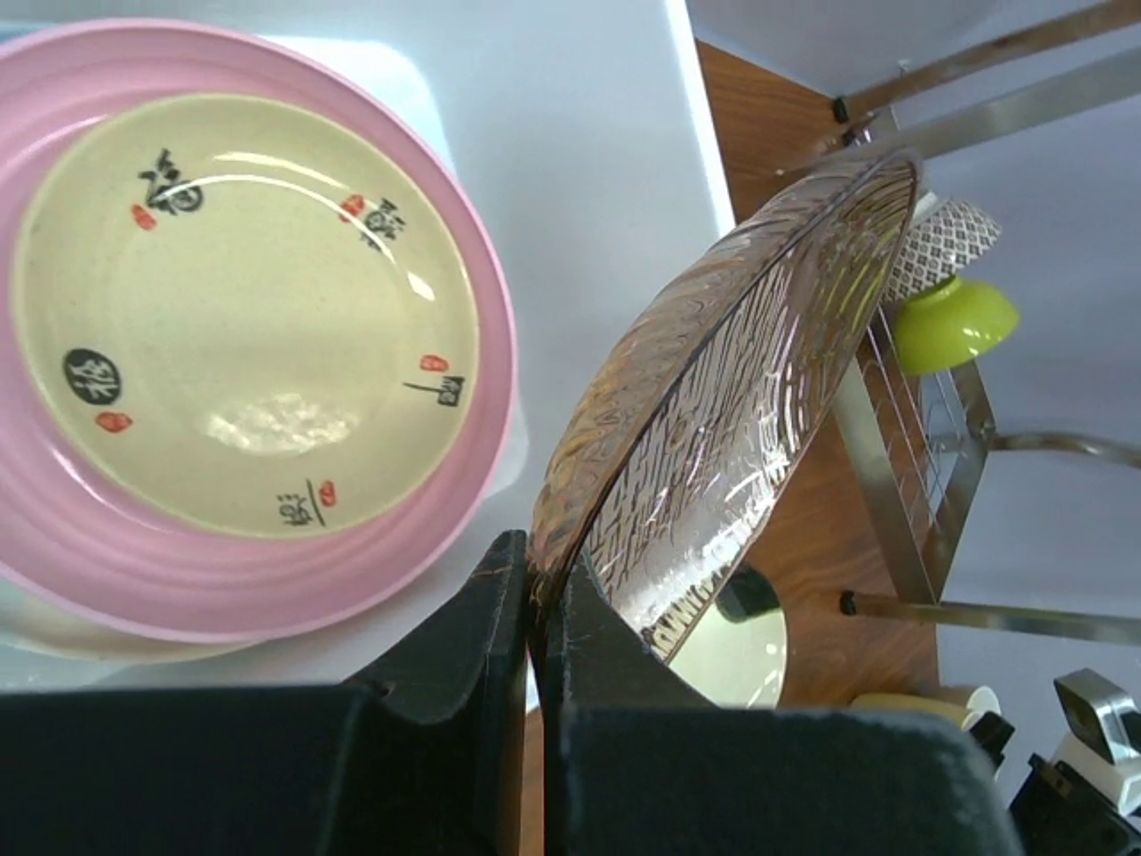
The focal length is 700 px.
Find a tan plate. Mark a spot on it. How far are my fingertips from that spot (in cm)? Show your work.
Where the fingertips would meet: pixel (543, 548), depth ~ 14.8 cm
Tan plate: pixel (243, 307), depth ~ 24.0 cm
Ahead = object depth - fingertip depth = 24.0 - 14.8 = 9.2 cm
Right of the fingertips ~ -10.9 cm
Down from the fingertips ~ -6.8 cm
Distance = sqrt(ahead**2 + right**2 + down**2) = sqrt(9.2**2 + (-10.9)**2 + (-6.8)**2) = 15.8 cm
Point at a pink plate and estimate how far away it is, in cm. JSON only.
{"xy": [116, 562], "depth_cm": 20.7}
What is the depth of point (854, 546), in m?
0.660
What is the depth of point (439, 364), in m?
0.282
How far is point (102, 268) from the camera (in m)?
0.211
